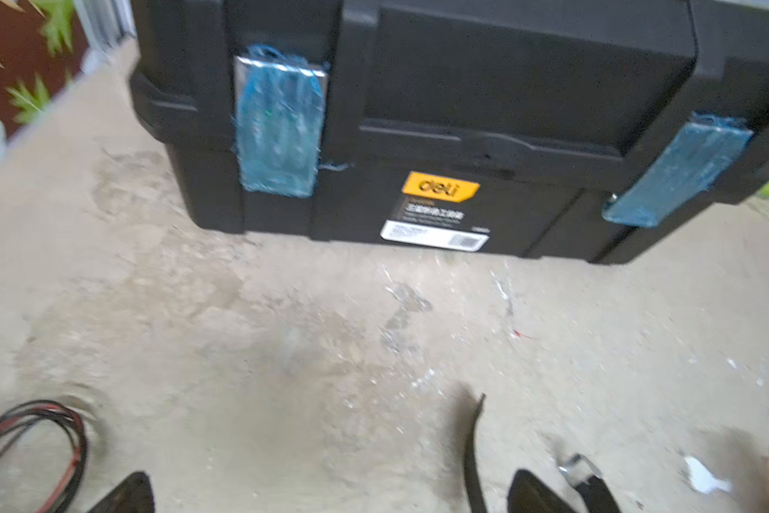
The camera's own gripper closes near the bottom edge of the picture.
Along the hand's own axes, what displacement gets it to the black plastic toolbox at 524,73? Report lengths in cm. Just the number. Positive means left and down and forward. [-9.9, -9.2, 15.6]
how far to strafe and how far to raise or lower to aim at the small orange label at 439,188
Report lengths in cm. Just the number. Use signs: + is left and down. [-7.2, -2.8]
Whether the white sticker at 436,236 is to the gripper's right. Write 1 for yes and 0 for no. 1
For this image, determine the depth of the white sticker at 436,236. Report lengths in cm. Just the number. 29.5
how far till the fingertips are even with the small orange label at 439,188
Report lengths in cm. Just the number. 19.1
